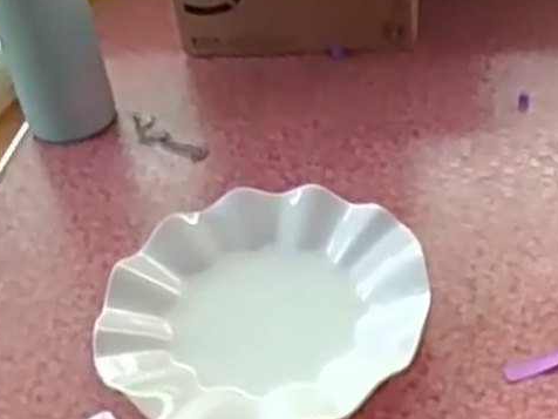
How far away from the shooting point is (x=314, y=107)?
0.705 m

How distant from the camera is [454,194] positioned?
2.018 ft

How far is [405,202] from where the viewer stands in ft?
2.010

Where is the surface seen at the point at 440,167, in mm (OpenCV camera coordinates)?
(112, -29, 637)

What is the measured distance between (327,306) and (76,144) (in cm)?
25.6

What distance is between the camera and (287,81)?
73.8cm

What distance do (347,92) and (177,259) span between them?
0.218 metres

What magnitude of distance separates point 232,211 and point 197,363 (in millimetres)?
109

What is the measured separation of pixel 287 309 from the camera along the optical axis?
0.553 m

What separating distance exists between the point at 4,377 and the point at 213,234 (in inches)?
5.68

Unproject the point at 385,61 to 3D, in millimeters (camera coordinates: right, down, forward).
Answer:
(87, -120, 750)

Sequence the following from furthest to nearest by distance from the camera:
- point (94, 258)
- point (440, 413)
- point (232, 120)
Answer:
point (232, 120), point (94, 258), point (440, 413)

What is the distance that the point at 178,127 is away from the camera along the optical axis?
706 millimetres

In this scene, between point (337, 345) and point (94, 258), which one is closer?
point (337, 345)

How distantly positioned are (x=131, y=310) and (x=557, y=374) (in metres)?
0.242

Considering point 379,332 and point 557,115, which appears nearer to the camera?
point 379,332

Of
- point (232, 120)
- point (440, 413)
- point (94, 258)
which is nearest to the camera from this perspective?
point (440, 413)

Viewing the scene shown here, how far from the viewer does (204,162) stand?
26.50 inches

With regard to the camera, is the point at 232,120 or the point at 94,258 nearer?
the point at 94,258

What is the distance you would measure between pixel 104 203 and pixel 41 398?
0.156 metres

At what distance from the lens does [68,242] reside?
0.623 metres

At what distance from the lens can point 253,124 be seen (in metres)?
0.697

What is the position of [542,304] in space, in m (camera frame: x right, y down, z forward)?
(0.153, 0.055, 0.536)
